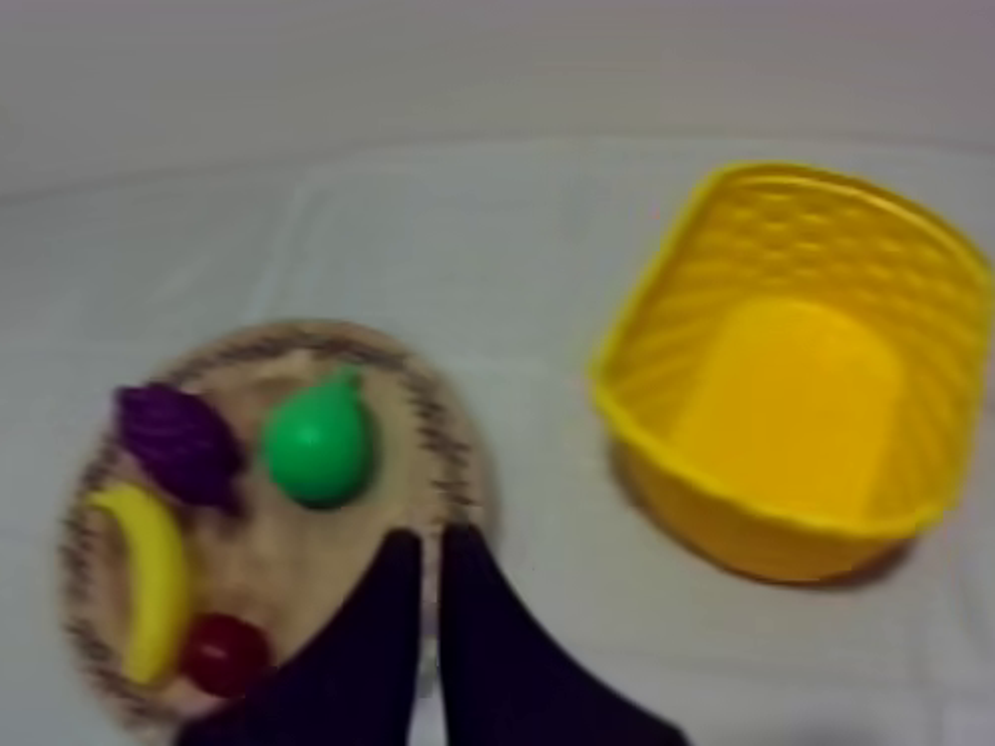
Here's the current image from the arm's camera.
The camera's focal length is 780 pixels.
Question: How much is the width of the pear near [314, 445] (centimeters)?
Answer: 6.9 centimeters

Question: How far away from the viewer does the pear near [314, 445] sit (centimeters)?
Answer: 42.6 centimeters

